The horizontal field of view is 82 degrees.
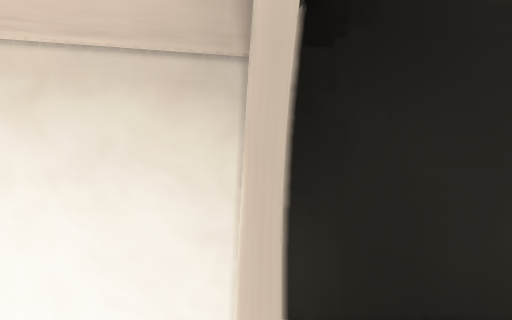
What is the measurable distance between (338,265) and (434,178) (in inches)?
5.41

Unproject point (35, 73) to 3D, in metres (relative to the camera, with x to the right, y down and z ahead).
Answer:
(-1.069, -0.419, 1.419)

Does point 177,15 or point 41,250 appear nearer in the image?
point 177,15

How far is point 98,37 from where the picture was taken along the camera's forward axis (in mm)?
1081

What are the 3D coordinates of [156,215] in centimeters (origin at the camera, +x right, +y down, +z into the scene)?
(-55.1, 30.7, 162.2)

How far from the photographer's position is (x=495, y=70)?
98 mm

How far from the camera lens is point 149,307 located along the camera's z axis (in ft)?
5.80

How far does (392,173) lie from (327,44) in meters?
0.20

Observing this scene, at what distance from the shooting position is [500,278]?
3.62 inches

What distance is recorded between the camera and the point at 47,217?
1.60 m

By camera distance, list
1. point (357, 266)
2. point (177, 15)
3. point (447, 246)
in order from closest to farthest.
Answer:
point (447, 246) → point (357, 266) → point (177, 15)

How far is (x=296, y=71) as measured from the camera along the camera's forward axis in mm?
498

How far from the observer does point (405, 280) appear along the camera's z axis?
14.3cm

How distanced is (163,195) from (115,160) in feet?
1.01

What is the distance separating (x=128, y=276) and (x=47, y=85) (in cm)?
111.7

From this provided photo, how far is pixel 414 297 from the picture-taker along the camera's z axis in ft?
0.44

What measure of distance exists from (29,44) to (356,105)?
171.3cm

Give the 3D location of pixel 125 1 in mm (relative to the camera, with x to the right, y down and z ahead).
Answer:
(-239, -291, 537)

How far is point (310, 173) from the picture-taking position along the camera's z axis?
354mm

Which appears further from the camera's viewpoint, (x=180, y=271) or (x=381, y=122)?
(x=180, y=271)

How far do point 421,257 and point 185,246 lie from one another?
167.6 centimetres

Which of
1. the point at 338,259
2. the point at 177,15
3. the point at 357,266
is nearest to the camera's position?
the point at 357,266

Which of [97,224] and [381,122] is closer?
[381,122]
